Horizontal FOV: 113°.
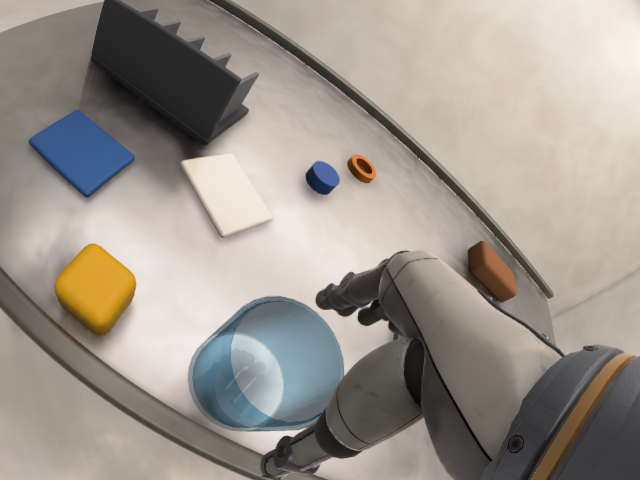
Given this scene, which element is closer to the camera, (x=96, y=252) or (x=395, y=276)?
(x=395, y=276)

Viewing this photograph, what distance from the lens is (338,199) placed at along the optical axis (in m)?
0.45

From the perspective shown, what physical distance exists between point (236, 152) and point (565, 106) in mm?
2758

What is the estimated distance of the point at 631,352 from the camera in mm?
2086

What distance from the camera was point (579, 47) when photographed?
1576mm

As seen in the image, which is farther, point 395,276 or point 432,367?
point 395,276

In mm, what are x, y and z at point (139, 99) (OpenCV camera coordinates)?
(-222, -173, 329)

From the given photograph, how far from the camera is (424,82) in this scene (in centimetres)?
223.6

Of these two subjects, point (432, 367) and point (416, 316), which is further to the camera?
point (416, 316)

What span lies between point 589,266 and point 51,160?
412.9 centimetres

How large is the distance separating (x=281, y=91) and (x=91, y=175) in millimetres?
374

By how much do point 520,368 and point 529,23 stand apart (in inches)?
106.31

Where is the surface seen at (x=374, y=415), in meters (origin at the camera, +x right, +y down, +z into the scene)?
(0.017, 0.055, 0.090)

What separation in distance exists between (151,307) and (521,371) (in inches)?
9.89

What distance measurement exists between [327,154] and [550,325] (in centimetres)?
82.6

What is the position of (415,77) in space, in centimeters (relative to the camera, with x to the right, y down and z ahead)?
(74.6, -126.9, 223.2)

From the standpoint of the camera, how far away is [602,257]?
2.60 m

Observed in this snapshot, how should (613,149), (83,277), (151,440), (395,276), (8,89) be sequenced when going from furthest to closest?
(613,149), (151,440), (8,89), (83,277), (395,276)

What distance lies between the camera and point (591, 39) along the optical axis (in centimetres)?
148.8

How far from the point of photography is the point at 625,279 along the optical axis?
2.59 meters

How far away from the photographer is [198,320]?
0.824 feet

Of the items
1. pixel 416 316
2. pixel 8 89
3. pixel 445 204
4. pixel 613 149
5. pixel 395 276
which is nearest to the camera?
pixel 416 316

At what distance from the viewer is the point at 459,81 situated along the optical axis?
2137mm
